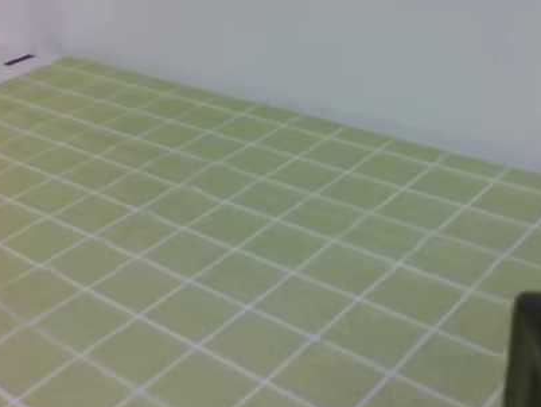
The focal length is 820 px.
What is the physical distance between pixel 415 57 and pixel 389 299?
0.217 meters

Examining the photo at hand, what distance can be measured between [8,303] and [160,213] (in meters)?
0.120

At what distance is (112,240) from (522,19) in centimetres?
30.1

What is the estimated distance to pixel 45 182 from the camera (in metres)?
0.622

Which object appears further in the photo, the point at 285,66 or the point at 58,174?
the point at 285,66

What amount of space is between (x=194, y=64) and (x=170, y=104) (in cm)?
5.5

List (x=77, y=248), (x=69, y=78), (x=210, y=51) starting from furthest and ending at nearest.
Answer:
(x=69, y=78) > (x=210, y=51) > (x=77, y=248)

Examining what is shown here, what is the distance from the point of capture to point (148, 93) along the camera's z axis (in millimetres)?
764

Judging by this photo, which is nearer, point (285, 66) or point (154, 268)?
point (154, 268)

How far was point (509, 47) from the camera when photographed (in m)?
0.536

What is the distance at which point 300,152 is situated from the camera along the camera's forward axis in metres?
0.621

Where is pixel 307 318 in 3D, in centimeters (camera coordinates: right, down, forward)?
(2.0, 6.2, 44.0)

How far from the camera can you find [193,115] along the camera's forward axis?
706 millimetres

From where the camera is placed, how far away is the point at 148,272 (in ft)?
1.628

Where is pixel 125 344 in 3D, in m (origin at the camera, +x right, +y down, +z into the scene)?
(-0.076, 0.074, 0.438)

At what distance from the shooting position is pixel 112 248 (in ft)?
1.728

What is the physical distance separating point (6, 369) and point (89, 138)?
0.962 ft

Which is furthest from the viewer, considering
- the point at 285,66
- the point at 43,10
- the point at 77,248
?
the point at 43,10

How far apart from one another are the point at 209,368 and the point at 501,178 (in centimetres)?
25.5

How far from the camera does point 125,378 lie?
1.361 ft

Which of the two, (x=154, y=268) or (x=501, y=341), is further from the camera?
(x=154, y=268)

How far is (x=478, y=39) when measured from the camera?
0.549 meters

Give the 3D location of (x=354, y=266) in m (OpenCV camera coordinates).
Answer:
(0.049, 0.037, 0.479)
